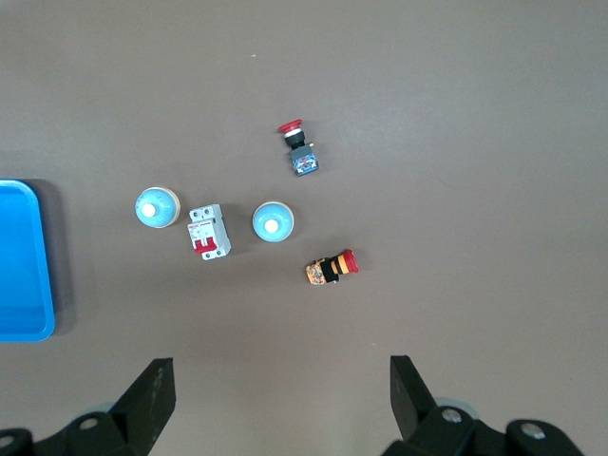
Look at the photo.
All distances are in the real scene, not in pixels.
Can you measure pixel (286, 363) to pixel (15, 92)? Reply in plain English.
I get 602 mm.
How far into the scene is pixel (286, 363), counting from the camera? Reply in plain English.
Pixel (286, 363) sits about 629 mm away.
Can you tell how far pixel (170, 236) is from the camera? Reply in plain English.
Estimated at 591 mm.
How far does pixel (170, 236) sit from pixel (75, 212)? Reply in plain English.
Roughly 157 mm.
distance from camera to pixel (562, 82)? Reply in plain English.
536 mm.
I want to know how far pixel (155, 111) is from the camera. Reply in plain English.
Depth: 555 mm.
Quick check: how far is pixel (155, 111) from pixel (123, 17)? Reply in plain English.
I get 137 mm.
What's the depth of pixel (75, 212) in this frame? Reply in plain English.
About 586 mm.
